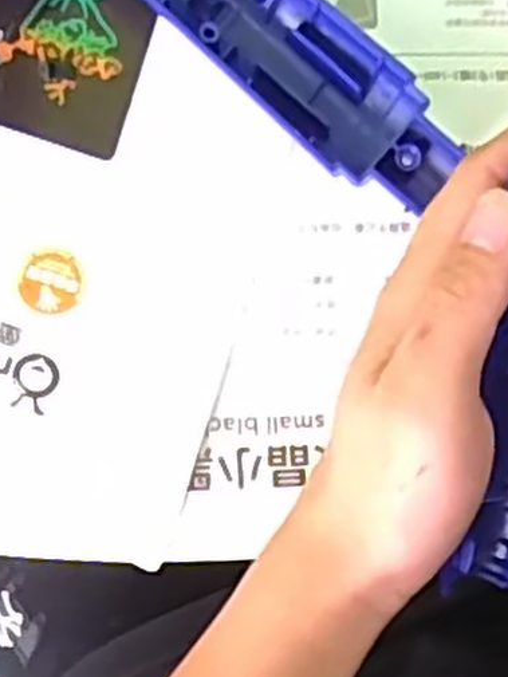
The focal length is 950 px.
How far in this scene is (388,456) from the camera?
0.233 m

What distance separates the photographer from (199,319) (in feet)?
1.041

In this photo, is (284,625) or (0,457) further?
(0,457)

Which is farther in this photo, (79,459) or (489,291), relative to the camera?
(79,459)

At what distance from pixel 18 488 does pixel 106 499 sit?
0.028 meters

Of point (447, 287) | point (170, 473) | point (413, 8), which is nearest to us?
point (447, 287)

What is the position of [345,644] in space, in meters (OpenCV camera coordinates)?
(0.025, 0.085, 0.256)

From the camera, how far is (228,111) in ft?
1.082

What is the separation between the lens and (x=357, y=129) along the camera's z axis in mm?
326

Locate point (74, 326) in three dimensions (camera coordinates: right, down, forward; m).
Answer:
(-0.057, -0.003, 0.314)

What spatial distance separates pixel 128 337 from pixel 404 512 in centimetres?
12.0

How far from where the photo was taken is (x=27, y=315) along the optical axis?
1.031 feet

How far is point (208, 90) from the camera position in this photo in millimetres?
330

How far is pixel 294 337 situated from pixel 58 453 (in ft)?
0.278

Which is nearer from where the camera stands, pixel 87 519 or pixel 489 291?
pixel 489 291

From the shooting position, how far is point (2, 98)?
0.330m

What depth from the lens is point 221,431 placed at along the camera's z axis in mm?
310

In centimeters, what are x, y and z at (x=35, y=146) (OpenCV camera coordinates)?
(-7.0, -6.0, 32.8)

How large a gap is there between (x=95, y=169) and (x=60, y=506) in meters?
0.110

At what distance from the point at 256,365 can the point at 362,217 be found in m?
0.061

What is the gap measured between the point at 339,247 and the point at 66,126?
97mm

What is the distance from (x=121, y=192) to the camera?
0.325 m

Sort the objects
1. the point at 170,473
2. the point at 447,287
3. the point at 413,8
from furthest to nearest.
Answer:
the point at 413,8 → the point at 170,473 → the point at 447,287
